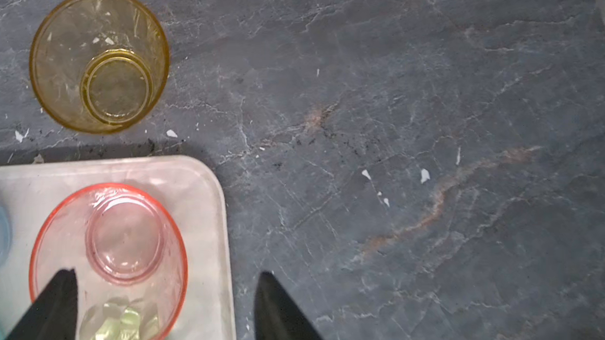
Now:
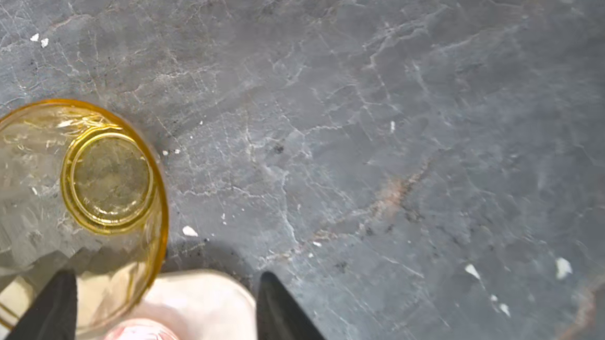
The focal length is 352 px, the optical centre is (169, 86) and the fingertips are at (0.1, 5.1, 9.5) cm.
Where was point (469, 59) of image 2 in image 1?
[369, 33]
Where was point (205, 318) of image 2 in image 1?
[178, 195]
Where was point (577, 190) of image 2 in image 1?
[434, 124]
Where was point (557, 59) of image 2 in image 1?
[424, 39]
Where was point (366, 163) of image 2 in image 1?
[299, 95]
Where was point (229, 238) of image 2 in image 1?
[200, 140]
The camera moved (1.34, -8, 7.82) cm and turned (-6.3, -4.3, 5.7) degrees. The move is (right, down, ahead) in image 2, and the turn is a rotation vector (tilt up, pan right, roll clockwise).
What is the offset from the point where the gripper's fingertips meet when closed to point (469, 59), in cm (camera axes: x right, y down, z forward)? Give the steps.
Match in image 1: (369, 33)
Lens distortion: small
Without the rotation = (369, 33) rotated by (6.3, 4.3, -5.7) degrees = (403, -34)
Parallax in y = -34 − 59 = -93 px
Pixels from centre = -34 − 86 = -120 px
Depth = (focal length × move down − pixels from centre × move ahead) ÷ parallax = (352 × (-8) − (-120) × 7.82) ÷ (-93) = (-2816 − (-938.4)) ÷ (-93) = -1877.6 ÷ (-93) = 20.2 cm
Right of the camera = (x − centre x) × depth ÷ focal length = (469 − 169) × 20.2 ÷ 352 = 17.2 cm
Down from the camera = (y − centre y) × depth ÷ focal length = (59 − 86) × 20.2 ÷ 352 = -1.5 cm
From the fingertips = (right, down, depth) − fingertips = (17.2, -1.5, 20.2) − (0.1, 5.1, 9.5) = (17.1, -6.6, 10.7) cm
Is that point where the fingertips would close? no
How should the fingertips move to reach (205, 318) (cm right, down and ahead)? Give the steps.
Match in image 1: (178, 195)
Lens distortion: small
Without the rotation = (178, 195) rotated by (6.3, 4.3, -5.7) degrees = (213, 152)
Parallax in y = 152 − 318 = -166 px
Pixels from centre = 152 − 86 = 66 px
Depth = (focal length × move down − pixels from centre × move ahead) ÷ parallax = (352 × (-8) − 66 × 7.82) ÷ (-166) = (-2816 − 516.12) ÷ (-166) = -3332.12 ÷ (-166) = 20.1 cm
Right of the camera ≈ 2.1 cm
Down from the camera ≈ 12.4 cm
From the fingertips = (right, down, depth) − fingertips = (2.1, 12.4, 20.1) − (0.1, 5.1, 9.5) = (2.0, 7.3, 10.6) cm
Is that point where the fingertips would close? no
